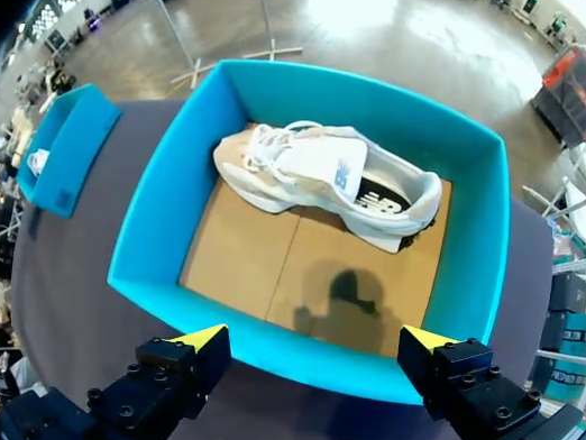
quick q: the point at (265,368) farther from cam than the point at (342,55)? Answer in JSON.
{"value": false}
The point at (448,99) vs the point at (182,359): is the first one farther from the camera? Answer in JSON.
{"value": true}
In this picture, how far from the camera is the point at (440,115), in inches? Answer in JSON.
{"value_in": 8.4}
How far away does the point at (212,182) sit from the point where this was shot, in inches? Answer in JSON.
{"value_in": 13.4}
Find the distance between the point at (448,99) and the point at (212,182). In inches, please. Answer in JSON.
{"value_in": 71.7}
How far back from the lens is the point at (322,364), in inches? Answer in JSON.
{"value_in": 7.2}
